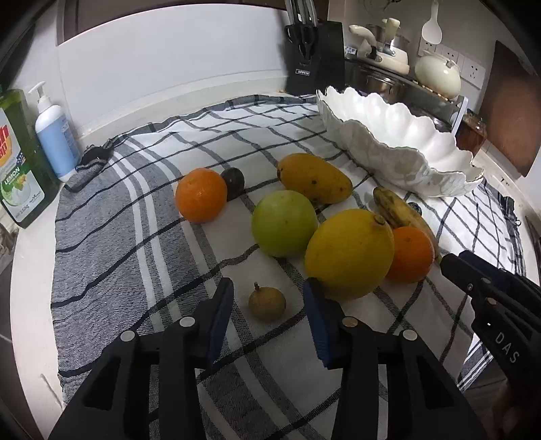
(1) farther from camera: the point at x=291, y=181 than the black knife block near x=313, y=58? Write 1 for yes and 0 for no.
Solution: 0
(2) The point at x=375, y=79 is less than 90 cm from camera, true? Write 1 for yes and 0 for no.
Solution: 1
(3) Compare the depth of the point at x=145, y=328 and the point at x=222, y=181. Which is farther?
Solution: The point at x=222, y=181
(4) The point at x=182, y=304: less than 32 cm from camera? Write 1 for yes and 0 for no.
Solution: 1
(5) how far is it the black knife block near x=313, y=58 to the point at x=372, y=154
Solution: 36.1 cm
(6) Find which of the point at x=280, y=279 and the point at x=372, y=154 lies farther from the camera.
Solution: The point at x=372, y=154
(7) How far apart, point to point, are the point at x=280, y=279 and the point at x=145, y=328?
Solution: 10.5 cm
